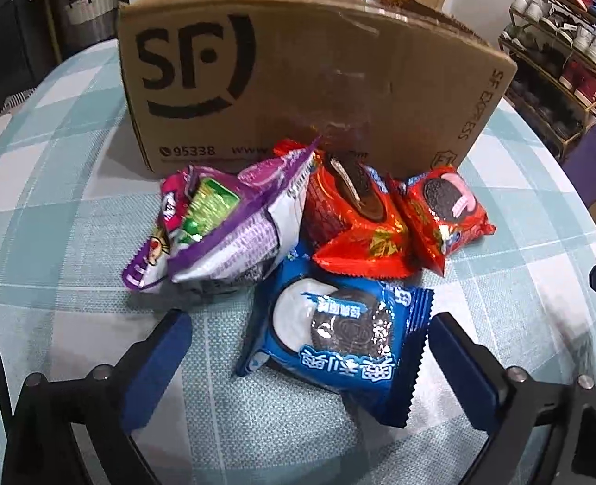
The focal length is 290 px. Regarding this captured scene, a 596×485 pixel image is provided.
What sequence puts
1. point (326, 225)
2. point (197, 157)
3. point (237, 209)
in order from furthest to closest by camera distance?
point (197, 157) → point (326, 225) → point (237, 209)

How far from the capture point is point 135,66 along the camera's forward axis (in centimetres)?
8.7

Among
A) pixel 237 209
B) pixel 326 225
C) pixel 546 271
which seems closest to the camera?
pixel 237 209

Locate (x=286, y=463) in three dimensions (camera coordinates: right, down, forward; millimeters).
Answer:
(-6, 94, 94)

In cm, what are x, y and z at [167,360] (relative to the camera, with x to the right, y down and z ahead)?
(-4.5, 4.1, 8.6)

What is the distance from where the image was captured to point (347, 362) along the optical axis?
0.308 feet

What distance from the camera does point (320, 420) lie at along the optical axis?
0.348 ft

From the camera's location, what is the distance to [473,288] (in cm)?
14.7

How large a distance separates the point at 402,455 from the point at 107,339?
0.150 m

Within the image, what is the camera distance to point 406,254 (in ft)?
0.419

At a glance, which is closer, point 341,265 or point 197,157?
point 341,265

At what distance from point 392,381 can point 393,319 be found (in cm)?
2.5

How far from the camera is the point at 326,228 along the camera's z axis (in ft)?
0.368

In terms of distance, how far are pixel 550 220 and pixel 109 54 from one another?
0.568 metres

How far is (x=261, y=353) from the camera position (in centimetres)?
9.7

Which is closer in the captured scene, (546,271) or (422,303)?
(422,303)

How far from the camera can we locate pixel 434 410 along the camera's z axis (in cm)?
11.0

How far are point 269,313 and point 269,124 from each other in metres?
0.083

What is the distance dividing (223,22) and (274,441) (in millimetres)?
166

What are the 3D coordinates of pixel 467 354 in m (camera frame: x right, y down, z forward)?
(0.054, 0.037, 0.076)

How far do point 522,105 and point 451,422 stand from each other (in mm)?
1627

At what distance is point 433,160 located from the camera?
0.150m
